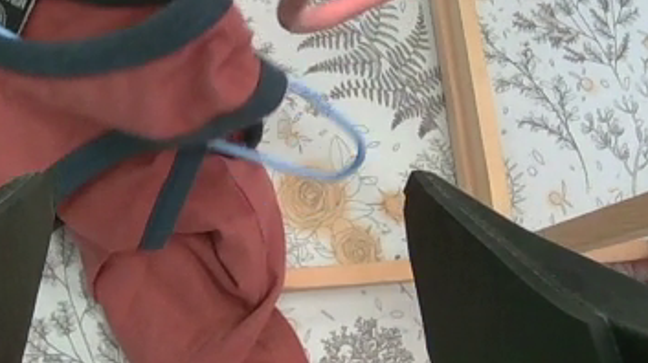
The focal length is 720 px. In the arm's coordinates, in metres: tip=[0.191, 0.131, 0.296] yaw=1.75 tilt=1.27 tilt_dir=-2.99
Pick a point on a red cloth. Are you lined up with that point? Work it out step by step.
Red cloth: at (219, 362)
Going straight down, the gripper lands at: (180, 315)
Offset right in the picture ≈ 0.020 m
Offset up in the picture ≈ -0.024 m
Picture right, in the arm's axes = (cos(yaw), sin(yaw)) = (cos(1.75), sin(1.75)) = (-0.178, 0.984)
Picture up, in the arm's axes = (-sin(yaw), cos(yaw)) = (-0.984, -0.178)
Move = offset right × picture right + offset up × picture up = 0.020 × (-0.178, 0.984) + (-0.024) × (-0.984, -0.178) = (0.020, 0.024) m
Target = tip + move = (0.191, 0.131) + (0.020, 0.024) = (0.211, 0.155) m
Length of the move = √(0.020² + 0.024²) = 0.031 m
Lined up (within 0.02 m)? 0.031 ≥ 0.02, so no
